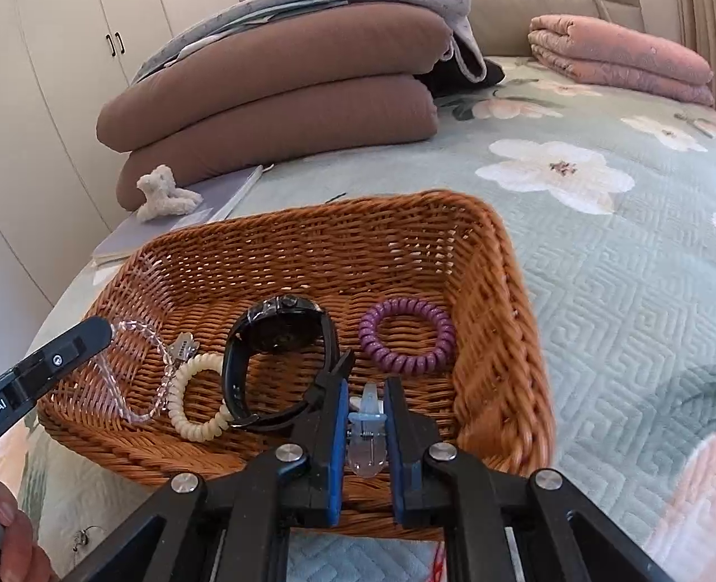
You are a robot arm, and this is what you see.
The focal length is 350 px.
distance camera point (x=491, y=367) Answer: 13 centimetres
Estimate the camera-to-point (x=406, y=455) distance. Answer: 8 centimetres
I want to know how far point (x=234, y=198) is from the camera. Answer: 42 centimetres
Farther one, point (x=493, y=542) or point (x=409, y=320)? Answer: point (x=409, y=320)
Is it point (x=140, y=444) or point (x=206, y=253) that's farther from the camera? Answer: point (x=206, y=253)
